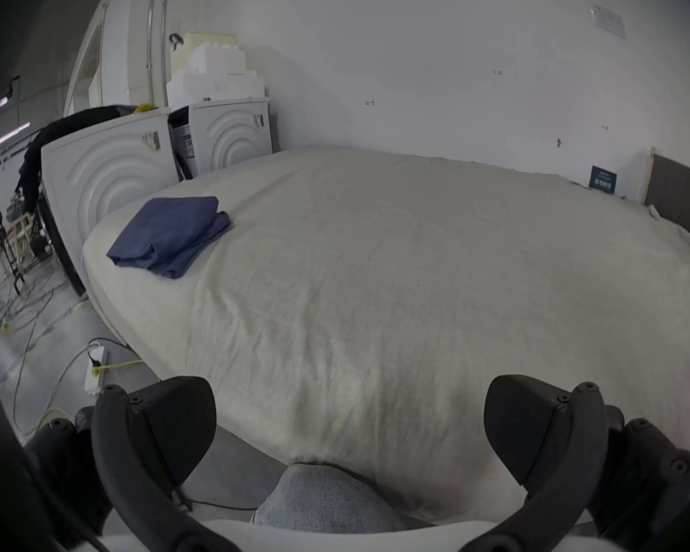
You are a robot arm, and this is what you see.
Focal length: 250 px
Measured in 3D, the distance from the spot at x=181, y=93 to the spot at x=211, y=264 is 1029 mm.
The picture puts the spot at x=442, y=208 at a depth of 434 mm.
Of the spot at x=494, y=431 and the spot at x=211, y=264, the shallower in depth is the spot at x=494, y=431.
